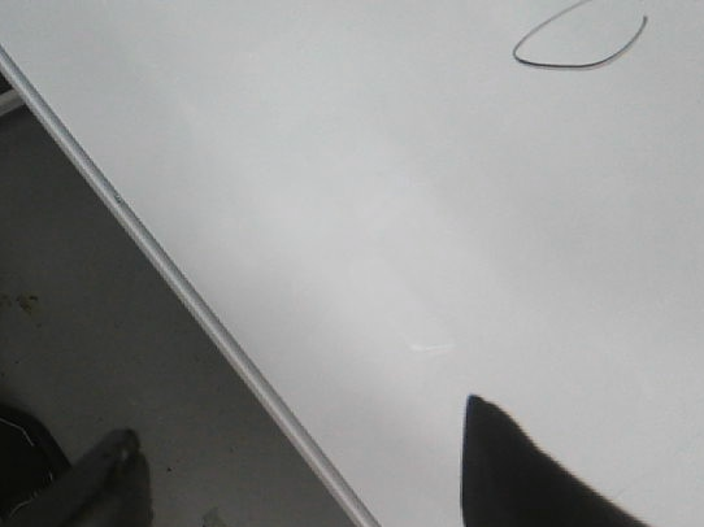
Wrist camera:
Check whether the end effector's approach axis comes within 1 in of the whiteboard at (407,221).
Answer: no
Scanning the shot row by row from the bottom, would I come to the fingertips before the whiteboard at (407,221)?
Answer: yes
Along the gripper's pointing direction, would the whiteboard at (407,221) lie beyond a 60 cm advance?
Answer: no
